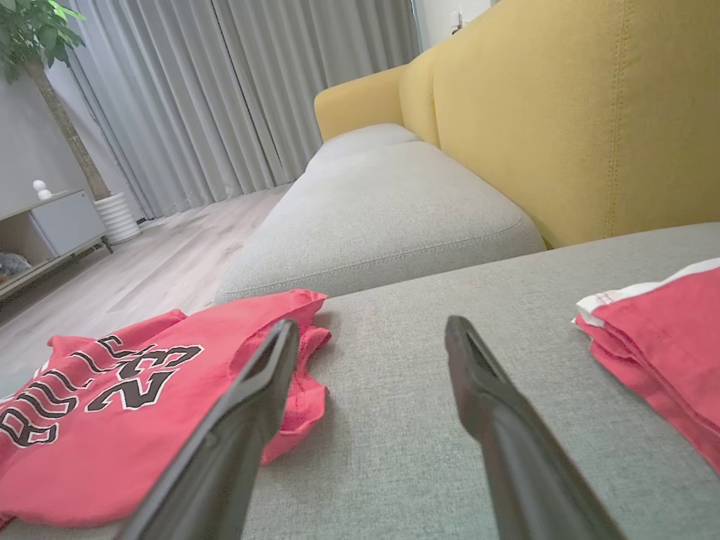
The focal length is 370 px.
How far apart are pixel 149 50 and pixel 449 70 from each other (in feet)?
10.346

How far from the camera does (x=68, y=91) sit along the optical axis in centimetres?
315.2

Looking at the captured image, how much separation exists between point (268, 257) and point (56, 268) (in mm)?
2976

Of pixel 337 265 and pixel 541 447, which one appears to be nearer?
pixel 541 447

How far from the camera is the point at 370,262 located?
56.2 cm

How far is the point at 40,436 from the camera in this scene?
10.56 inches

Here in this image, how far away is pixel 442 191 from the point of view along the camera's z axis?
701 mm

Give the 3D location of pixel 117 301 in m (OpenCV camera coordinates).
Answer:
(-1.145, 0.147, 1.738)

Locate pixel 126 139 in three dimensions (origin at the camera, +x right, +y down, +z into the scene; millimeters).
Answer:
(-2125, -1182, 3447)

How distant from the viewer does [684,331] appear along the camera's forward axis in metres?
0.173

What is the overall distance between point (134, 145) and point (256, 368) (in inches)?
161.99

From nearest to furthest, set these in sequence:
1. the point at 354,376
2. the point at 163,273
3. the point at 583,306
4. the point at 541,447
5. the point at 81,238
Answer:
the point at 541,447 → the point at 583,306 → the point at 354,376 → the point at 163,273 → the point at 81,238

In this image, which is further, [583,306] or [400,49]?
[400,49]

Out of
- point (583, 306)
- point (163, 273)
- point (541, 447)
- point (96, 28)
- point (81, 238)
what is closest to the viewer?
point (541, 447)

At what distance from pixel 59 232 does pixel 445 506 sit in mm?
2915

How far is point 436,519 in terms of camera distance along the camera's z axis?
15.1 cm

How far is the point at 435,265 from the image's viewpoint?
0.546 meters

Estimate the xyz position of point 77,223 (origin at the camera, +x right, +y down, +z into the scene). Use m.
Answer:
(-1.883, -0.312, 2.482)

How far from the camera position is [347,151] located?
1.706 m

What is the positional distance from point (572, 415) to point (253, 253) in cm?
58.5

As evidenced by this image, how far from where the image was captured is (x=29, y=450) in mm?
250

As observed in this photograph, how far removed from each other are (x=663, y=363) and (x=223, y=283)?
59.3 centimetres

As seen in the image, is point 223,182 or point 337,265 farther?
point 223,182
